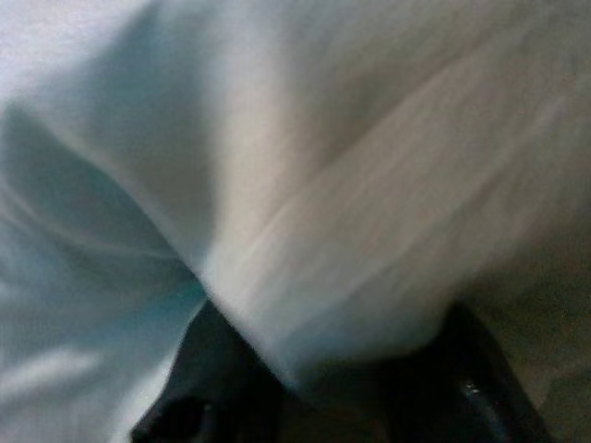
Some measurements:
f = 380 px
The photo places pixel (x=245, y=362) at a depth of 2.2 inches.
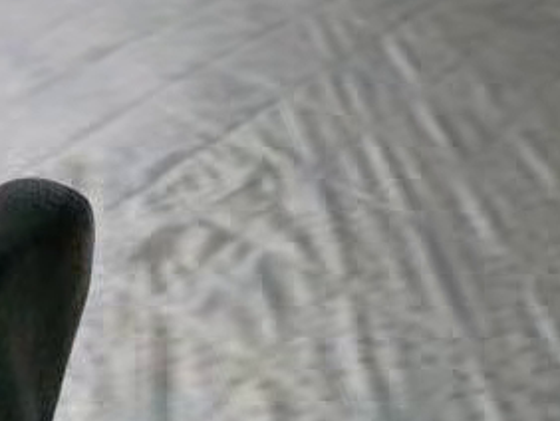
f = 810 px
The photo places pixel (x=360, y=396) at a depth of 19.6 inches.
